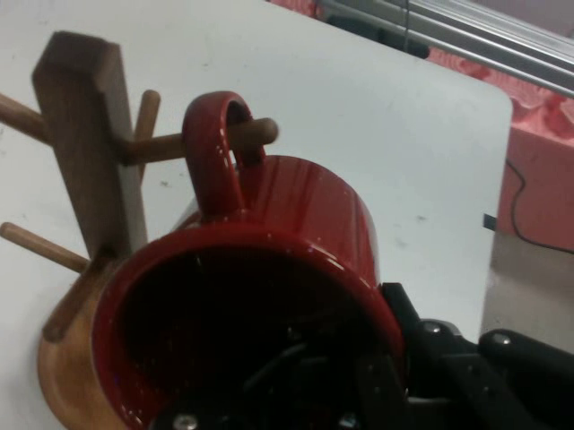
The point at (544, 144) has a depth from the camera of 1.064m.
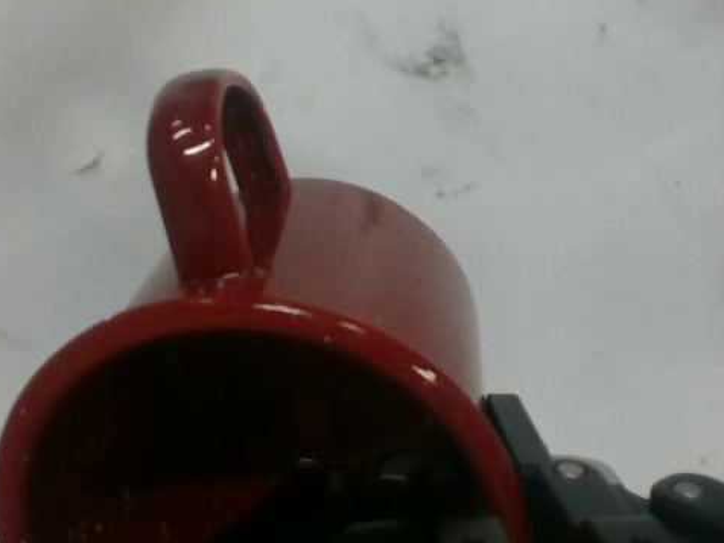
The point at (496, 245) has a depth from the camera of 0.275m.
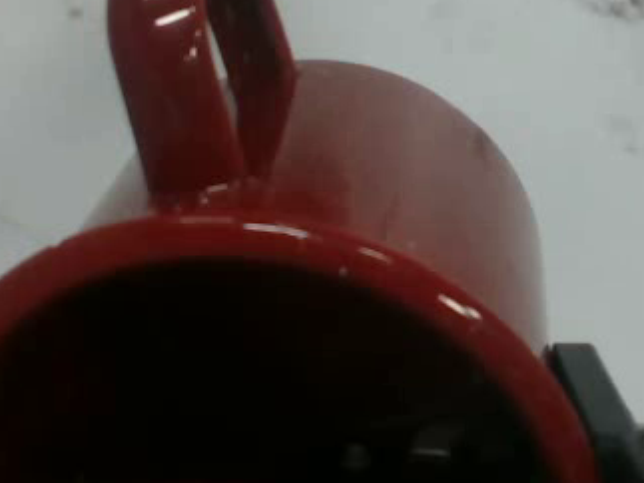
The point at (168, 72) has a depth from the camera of 0.132m.
